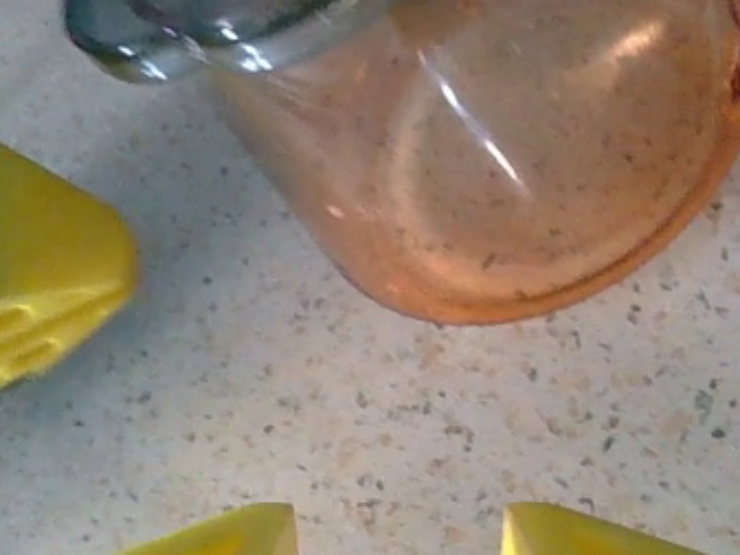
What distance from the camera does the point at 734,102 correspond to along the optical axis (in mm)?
152

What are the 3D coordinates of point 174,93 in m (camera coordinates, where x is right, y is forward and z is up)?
(-0.065, 0.286, 0.062)

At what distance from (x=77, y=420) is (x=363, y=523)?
10.5cm

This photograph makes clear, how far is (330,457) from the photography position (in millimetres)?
189

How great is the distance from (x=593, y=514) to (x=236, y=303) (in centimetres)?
11.1

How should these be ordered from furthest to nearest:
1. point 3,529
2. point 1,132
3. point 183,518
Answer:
point 1,132
point 3,529
point 183,518

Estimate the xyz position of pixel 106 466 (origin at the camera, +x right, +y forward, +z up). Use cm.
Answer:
(-6.9, 22.9, -4.9)

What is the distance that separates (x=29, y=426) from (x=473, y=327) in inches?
5.72

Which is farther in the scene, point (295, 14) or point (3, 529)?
point (3, 529)

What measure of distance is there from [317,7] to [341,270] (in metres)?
0.102

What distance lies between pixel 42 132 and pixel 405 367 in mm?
207

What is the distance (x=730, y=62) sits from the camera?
5.99 inches

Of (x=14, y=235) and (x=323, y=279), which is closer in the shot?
(x=14, y=235)

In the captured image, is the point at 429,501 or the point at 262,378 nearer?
the point at 429,501

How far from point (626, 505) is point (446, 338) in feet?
0.171

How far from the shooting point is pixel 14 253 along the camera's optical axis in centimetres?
15.6

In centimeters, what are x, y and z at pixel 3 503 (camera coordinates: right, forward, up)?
(-10.3, 24.7, -6.4)

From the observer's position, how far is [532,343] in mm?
173

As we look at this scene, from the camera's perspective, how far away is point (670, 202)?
16.2 centimetres

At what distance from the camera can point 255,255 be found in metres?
0.230

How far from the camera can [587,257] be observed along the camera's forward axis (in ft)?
0.549

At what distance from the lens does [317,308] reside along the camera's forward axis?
210 millimetres

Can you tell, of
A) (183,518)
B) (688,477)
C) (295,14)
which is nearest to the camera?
(295,14)
